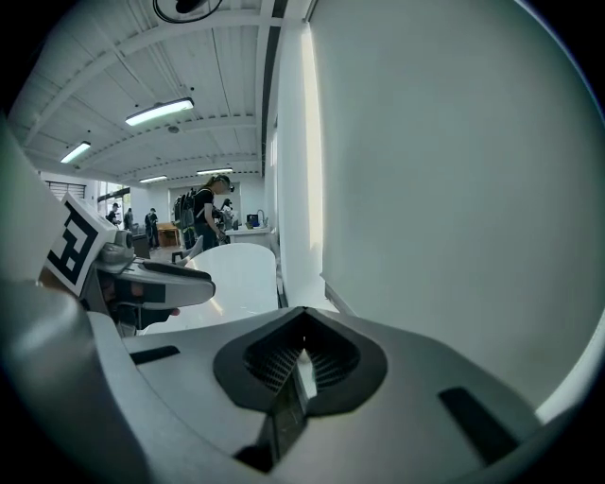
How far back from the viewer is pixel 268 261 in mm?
1095

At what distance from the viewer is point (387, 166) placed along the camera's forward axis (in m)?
0.26

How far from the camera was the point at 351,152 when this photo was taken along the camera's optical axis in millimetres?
380

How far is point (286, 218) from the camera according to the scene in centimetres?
61.7

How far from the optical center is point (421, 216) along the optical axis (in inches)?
8.05

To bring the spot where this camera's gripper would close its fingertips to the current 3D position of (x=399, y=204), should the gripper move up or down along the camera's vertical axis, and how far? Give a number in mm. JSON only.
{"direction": "up", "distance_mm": 122}

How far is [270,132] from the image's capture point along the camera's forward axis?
217.4 cm

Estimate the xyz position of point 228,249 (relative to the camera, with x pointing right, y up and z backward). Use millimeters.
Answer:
(-672, -87, -1179)

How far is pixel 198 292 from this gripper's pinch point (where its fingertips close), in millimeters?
98

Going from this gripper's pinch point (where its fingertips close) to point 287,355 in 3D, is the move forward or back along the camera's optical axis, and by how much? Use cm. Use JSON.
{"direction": "back", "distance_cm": 2.5}

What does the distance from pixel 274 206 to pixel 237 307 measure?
1.63 m

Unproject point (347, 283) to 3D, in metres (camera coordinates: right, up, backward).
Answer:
(0.147, -0.149, -0.462)

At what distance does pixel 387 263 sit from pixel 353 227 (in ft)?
0.53

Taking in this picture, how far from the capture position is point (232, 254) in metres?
1.12

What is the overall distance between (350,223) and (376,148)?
8.80 inches

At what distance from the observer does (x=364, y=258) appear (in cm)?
37.2

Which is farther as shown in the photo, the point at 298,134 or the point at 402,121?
the point at 298,134

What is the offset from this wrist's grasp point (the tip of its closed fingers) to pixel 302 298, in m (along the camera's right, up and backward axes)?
(0.002, -0.249, -0.593)

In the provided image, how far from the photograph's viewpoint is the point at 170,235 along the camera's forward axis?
12.899ft

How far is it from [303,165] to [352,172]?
28.4 centimetres

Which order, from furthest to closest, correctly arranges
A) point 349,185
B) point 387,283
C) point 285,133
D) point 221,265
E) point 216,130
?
point 216,130
point 221,265
point 285,133
point 349,185
point 387,283

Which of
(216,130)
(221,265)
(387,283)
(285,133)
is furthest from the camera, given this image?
(216,130)

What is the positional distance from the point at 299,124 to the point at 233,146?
354.9 centimetres

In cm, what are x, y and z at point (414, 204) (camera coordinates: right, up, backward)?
(19.8, 6.2, -21.5)

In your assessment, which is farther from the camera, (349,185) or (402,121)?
(349,185)

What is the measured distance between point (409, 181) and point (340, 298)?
437 millimetres

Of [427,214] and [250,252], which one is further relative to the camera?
[250,252]
